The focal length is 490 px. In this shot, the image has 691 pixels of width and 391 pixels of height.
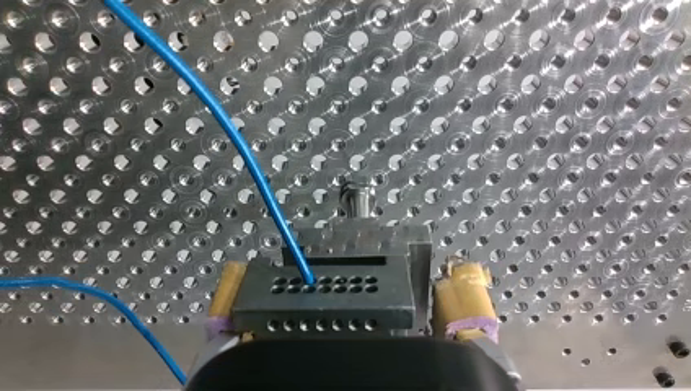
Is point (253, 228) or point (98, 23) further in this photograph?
point (253, 228)

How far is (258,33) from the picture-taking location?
8.55 inches

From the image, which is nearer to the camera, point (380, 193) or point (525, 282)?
point (380, 193)

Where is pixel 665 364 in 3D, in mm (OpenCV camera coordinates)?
(212, 103, 327)

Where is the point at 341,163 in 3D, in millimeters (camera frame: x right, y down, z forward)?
(-3, -23, 251)

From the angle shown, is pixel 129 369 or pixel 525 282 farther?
pixel 129 369

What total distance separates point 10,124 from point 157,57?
0.085 metres

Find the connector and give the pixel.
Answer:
(326,303)

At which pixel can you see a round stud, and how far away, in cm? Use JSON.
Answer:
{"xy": [356, 199], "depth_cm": 25.1}

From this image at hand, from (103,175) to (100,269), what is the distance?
2.66 inches

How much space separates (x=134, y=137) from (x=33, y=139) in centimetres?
5.1

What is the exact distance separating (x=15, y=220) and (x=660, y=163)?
13.50 inches

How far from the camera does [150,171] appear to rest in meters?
0.254

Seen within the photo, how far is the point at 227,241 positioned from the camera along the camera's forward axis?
278mm

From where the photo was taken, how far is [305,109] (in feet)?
0.772

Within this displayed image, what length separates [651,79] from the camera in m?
0.226

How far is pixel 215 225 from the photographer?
0.272m

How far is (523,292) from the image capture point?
11.61 inches

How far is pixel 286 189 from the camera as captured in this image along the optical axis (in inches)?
10.20
